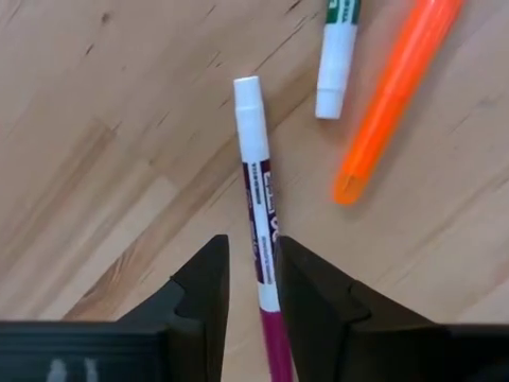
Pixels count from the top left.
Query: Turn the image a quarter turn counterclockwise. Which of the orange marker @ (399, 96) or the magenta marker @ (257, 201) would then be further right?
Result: The magenta marker
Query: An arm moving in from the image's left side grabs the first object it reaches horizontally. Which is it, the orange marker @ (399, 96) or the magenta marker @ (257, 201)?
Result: The magenta marker
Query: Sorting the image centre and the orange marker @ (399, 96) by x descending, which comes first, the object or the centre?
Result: The object
